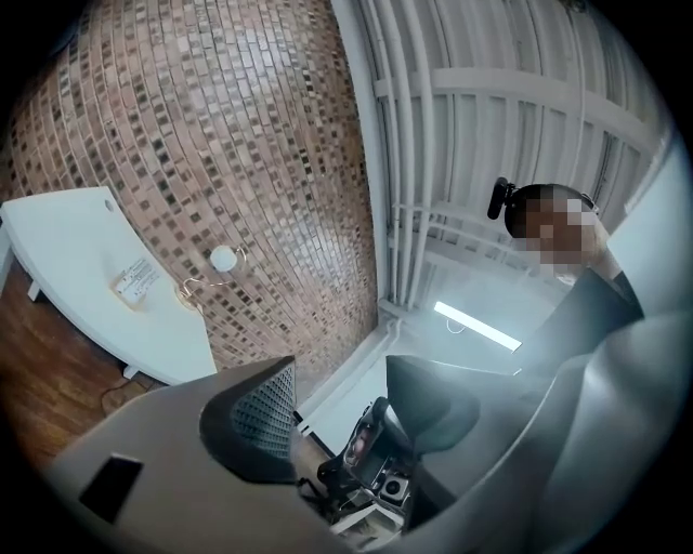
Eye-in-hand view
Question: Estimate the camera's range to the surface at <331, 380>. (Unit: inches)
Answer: 100.4 in or so.

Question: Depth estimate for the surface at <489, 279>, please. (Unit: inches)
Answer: It's about 55.1 in away.

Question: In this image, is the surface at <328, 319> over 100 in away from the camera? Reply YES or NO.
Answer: NO

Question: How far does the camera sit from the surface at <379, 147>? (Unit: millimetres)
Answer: Close to 1257 mm.

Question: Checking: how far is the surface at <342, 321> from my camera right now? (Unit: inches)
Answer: It's roughly 81.1 in from the lens.

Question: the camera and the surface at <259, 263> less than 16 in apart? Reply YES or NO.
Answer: NO

